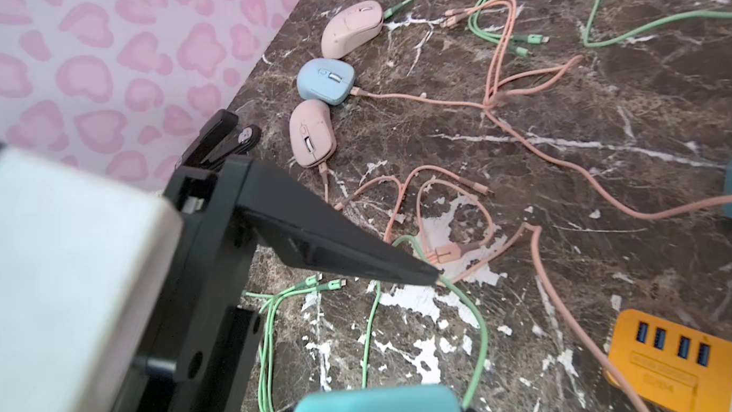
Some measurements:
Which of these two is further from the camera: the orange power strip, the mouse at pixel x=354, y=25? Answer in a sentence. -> Between the orange power strip and the mouse at pixel x=354, y=25, the one lying at greater depth is the mouse.
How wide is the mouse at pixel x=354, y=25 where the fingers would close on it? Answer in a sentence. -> The real width of the mouse at pixel x=354, y=25 is roughly 5.4 centimetres.
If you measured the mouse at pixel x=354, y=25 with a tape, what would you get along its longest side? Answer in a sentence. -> The actual length of the mouse at pixel x=354, y=25 is close to 10.3 centimetres.
